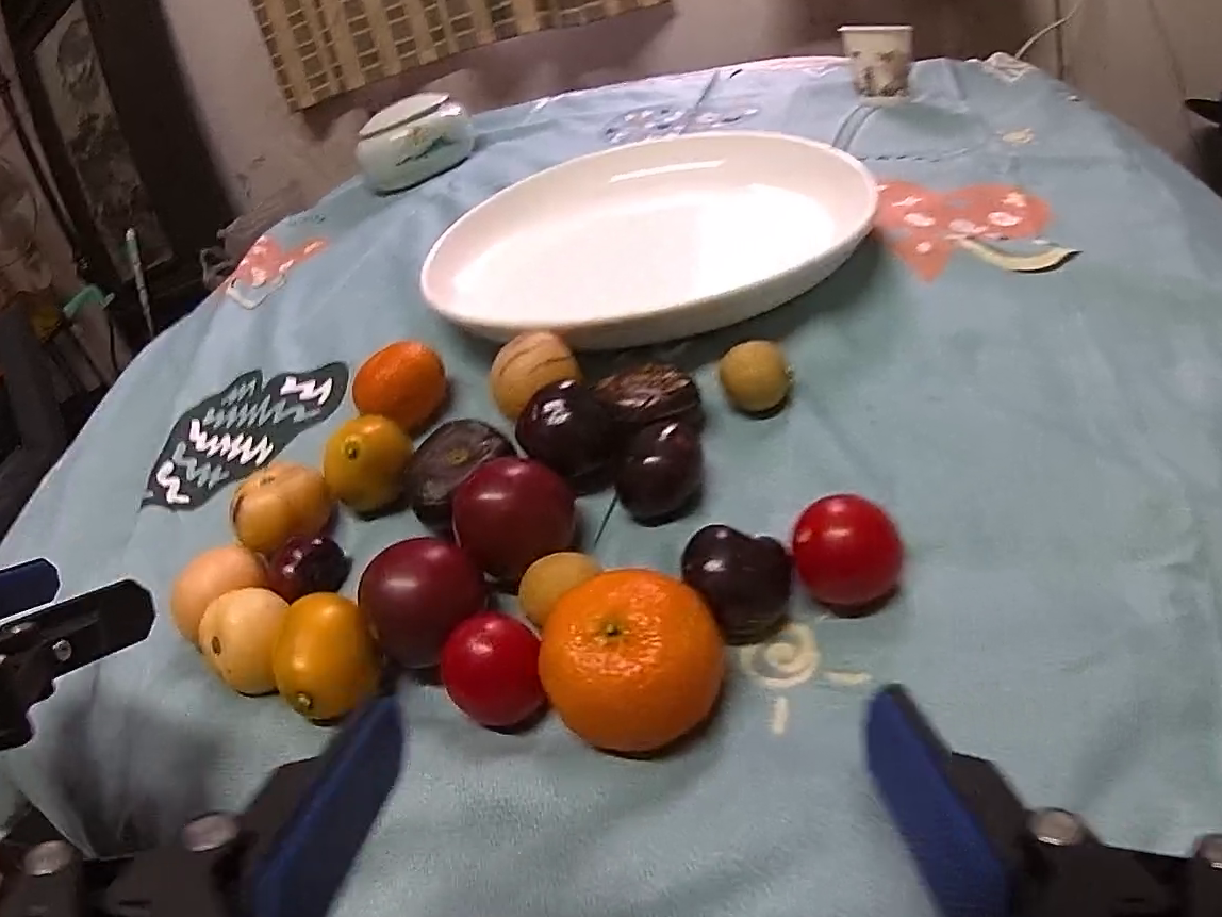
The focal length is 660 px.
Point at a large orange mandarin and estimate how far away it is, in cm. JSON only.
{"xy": [630, 657], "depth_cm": 14.6}
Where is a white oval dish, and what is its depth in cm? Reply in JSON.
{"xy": [642, 243], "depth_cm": 36.0}
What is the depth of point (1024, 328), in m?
0.246
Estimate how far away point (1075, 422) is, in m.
0.203
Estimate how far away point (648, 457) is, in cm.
21.0
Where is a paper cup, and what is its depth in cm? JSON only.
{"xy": [878, 51], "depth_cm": 46.8}
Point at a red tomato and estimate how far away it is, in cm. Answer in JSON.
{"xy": [848, 556], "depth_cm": 16.8}
